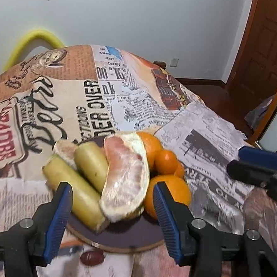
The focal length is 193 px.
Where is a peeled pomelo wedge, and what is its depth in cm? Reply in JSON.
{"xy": [126, 176], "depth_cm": 21.6}
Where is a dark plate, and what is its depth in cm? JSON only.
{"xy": [131, 236], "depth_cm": 21.3}
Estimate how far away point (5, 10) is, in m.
0.954
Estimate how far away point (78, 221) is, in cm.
21.2
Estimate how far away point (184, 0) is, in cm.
130.4
